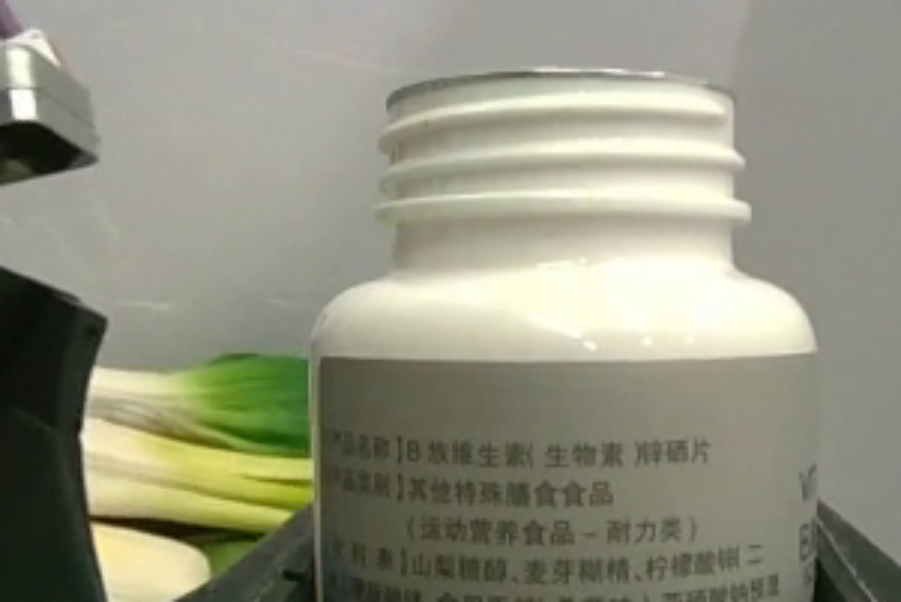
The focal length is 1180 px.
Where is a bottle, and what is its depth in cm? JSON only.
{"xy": [570, 405], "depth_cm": 9.6}
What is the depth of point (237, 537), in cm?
72.6
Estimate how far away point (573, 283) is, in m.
0.101
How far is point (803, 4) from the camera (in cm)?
90.5
